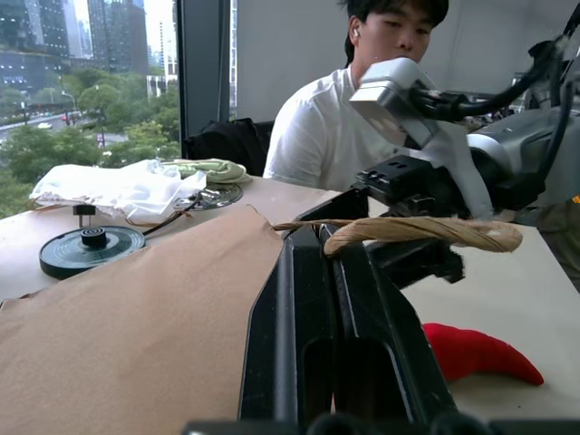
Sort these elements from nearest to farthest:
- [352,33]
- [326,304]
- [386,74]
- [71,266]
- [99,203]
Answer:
[326,304] → [386,74] → [71,266] → [99,203] → [352,33]

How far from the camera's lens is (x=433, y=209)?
207 millimetres

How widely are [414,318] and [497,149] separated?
0.20 metres

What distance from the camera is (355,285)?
66 millimetres

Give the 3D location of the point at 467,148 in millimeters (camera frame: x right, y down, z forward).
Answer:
(104, -44, 206)

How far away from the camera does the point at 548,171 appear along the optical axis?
0.21 m

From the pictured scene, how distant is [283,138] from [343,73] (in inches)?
8.01

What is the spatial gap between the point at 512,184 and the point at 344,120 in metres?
0.64

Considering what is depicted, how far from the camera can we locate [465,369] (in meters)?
0.28

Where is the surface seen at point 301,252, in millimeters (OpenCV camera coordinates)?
(3, 6, 75)

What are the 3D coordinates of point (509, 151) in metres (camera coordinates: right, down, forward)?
(0.139, -0.045, 0.222)

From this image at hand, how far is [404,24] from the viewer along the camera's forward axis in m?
0.71

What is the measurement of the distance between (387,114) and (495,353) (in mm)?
214

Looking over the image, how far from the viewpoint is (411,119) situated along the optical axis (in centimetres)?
19.0

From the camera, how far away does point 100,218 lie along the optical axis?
1.659 feet

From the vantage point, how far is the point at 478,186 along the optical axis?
0.21 meters

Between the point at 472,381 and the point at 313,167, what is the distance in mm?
620

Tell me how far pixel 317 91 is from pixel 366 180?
66.5cm

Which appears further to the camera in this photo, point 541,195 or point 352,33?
point 352,33

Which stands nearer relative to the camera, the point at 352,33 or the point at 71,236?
the point at 71,236

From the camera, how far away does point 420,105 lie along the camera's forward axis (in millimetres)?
183

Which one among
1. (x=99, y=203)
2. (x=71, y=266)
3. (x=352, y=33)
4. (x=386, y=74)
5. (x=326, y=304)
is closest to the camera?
(x=326, y=304)

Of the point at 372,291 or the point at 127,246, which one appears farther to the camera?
the point at 127,246
